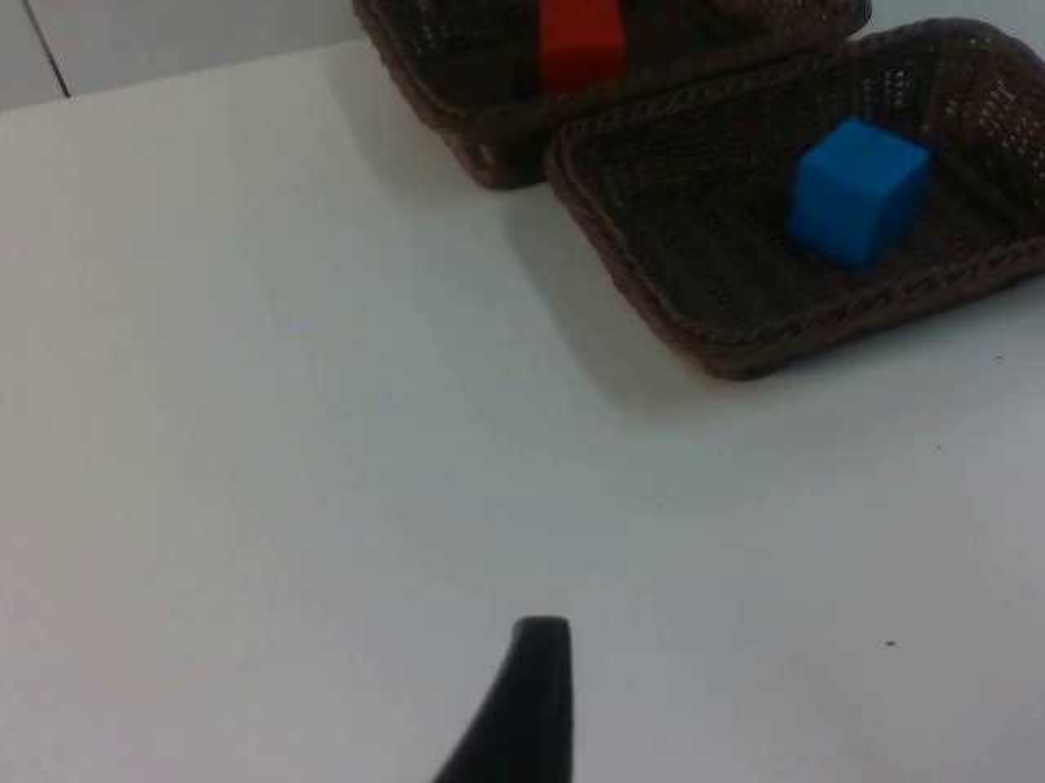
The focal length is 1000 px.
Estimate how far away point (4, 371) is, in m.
0.538
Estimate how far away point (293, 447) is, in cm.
49.9
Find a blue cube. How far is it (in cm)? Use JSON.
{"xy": [861, 178], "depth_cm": 51.6}
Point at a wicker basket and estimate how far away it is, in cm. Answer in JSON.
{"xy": [676, 180], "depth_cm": 58.8}
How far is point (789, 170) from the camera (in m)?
0.601
